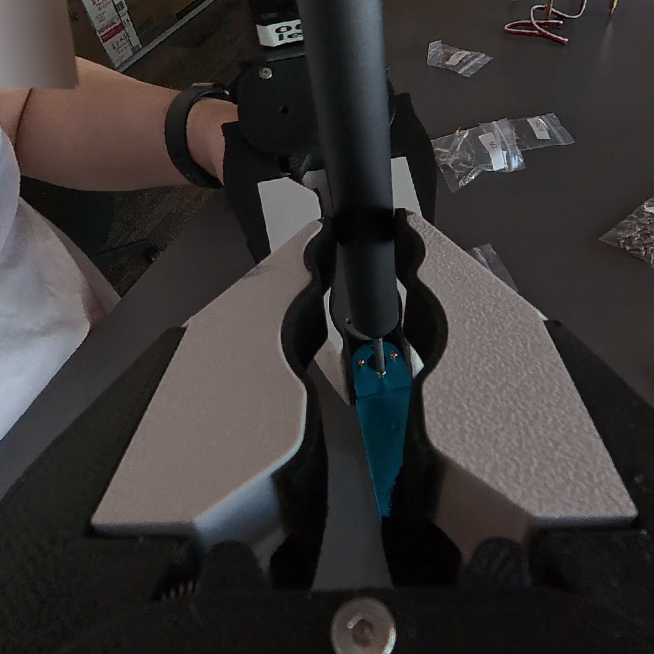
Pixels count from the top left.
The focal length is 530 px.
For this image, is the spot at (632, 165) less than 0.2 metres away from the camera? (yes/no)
No
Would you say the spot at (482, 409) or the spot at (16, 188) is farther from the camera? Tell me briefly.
The spot at (16, 188).
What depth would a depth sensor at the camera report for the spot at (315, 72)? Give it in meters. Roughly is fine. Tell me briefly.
That's 0.10 metres.
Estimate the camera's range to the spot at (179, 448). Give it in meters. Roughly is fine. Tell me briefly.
I'd say 0.08 metres.
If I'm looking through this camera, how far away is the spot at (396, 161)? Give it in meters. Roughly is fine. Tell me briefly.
About 0.23 metres.
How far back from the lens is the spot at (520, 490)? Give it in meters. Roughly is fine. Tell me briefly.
Close to 0.07 metres.
